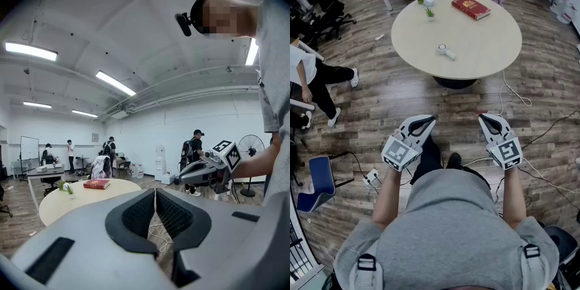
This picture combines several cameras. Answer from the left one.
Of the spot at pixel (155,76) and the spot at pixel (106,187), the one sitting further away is the spot at pixel (155,76).
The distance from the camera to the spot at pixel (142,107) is 332 cm.
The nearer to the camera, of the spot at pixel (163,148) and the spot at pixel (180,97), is the spot at pixel (180,97).
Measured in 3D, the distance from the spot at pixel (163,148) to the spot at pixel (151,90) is 239 cm.
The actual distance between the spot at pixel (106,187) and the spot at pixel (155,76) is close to 346 cm.
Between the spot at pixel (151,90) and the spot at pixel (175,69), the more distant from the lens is the spot at pixel (151,90).
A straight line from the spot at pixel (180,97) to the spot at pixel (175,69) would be 102 cm long.
